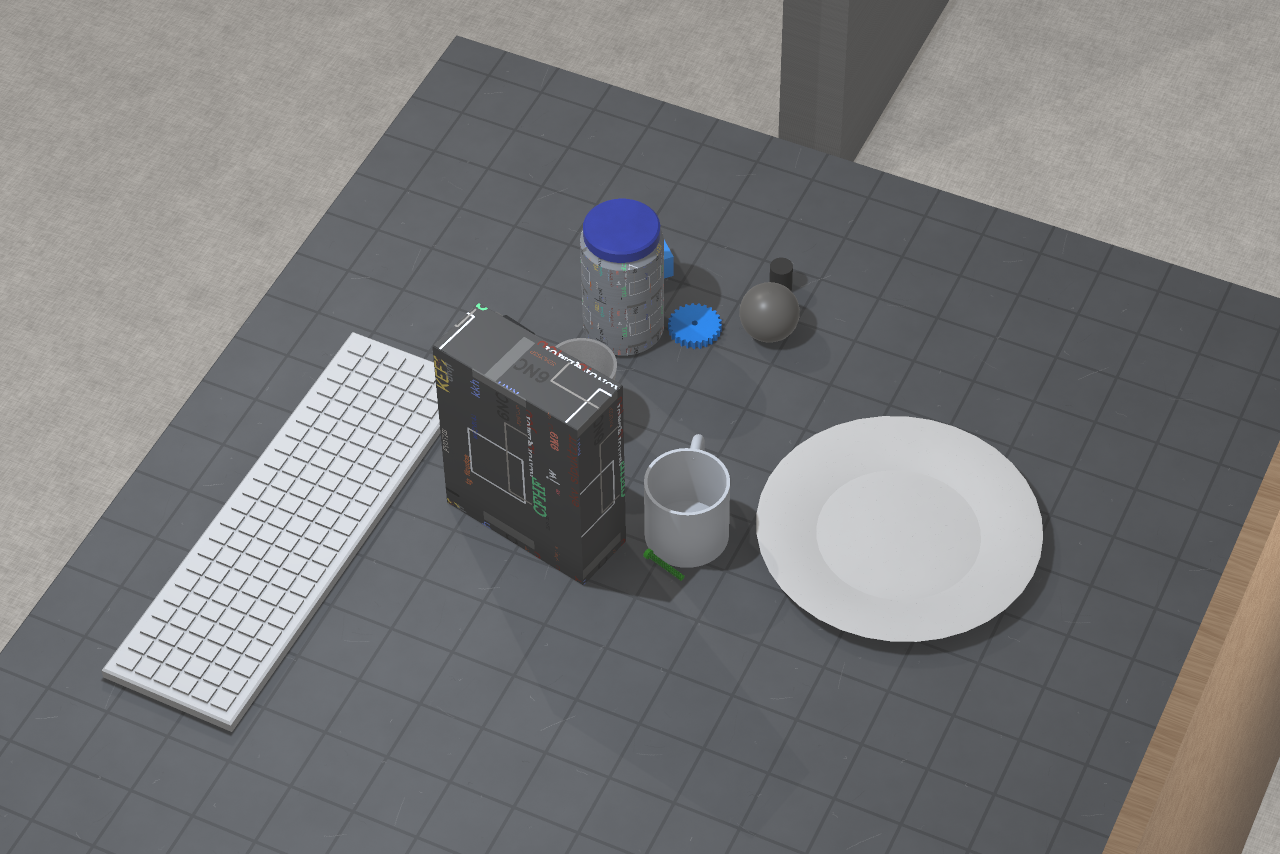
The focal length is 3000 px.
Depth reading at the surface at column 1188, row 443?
2.75m
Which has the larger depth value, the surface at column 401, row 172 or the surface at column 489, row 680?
the surface at column 401, row 172
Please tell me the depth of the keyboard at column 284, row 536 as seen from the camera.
2.67m
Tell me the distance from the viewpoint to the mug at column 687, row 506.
2.70m
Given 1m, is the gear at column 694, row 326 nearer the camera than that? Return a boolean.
false
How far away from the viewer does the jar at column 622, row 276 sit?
2.73m
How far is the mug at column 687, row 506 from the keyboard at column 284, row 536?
0.36m
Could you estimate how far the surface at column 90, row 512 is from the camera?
3.61m
